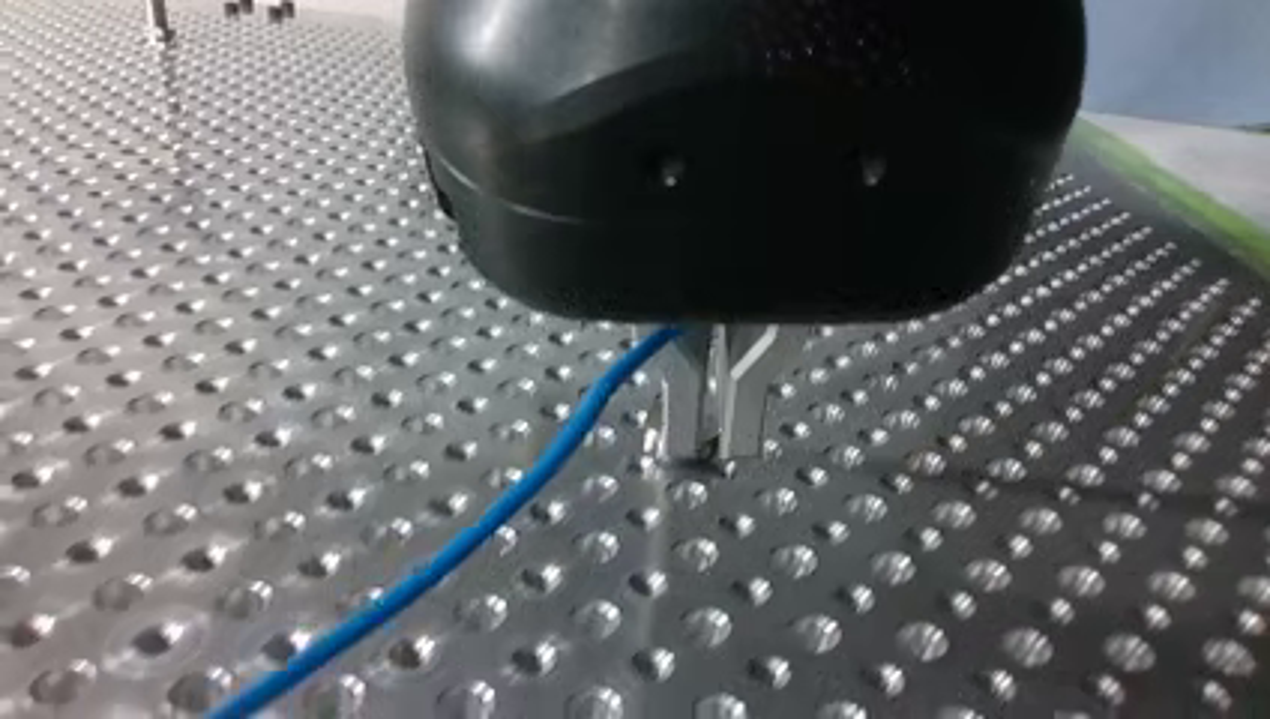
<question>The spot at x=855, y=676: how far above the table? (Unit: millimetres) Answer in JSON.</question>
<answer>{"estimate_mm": 0}</answer>
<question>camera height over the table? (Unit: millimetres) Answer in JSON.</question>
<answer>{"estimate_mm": 116}</answer>
